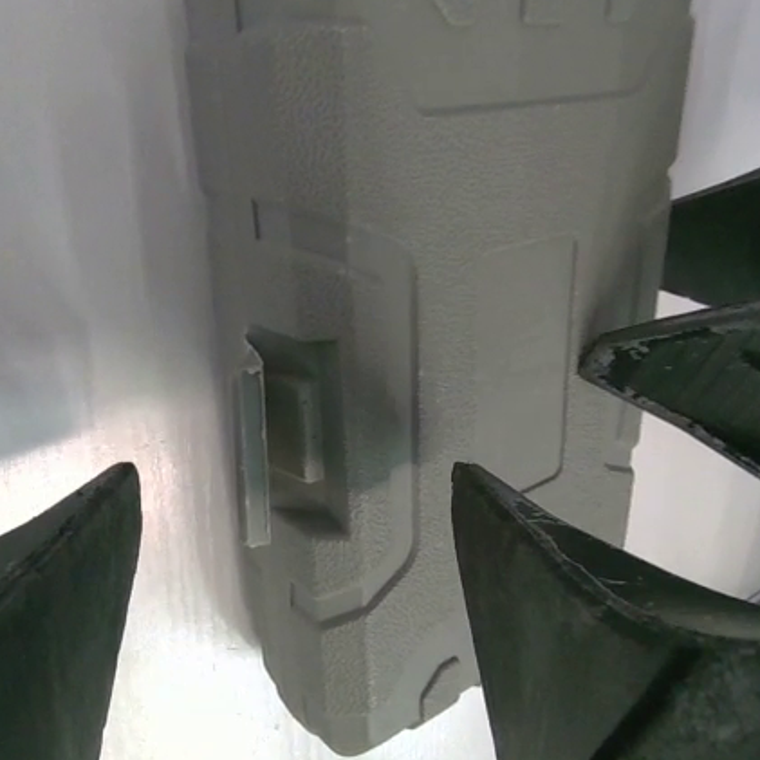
The grey tool case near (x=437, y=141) lies to the gripper's right.
Looking down the gripper's axis, the fingertips are behind the grey tool case by 4 cm.
